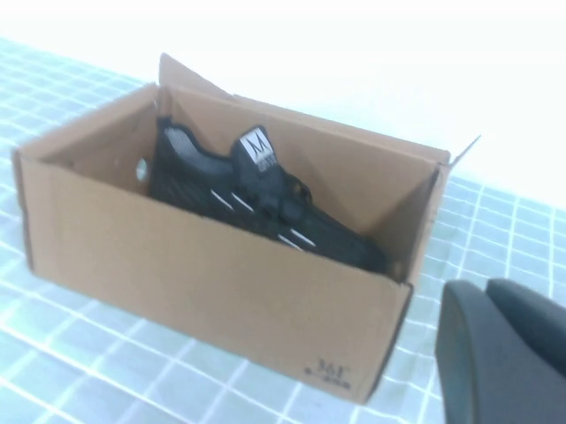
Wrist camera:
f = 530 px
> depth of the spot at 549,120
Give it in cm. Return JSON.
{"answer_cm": 68.9}
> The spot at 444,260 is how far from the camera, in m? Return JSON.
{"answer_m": 0.602}
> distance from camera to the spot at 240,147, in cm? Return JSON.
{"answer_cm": 52.7}
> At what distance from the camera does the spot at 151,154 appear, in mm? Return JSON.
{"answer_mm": 626}
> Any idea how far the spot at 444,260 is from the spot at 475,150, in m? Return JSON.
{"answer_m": 0.223}
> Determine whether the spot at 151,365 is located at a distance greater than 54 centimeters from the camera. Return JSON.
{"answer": false}
